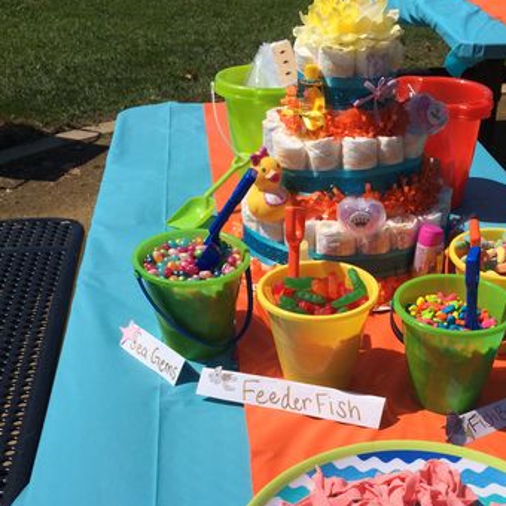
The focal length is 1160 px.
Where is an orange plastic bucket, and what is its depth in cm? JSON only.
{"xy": [457, 125], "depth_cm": 168.5}
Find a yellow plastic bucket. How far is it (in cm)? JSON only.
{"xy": [316, 334], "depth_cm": 131.2}
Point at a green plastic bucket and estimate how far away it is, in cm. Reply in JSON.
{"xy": [451, 350], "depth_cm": 130.0}
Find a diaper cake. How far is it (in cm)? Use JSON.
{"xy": [347, 148], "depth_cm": 146.2}
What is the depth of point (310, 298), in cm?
132.7
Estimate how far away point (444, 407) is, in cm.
135.9
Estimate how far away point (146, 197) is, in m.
1.833
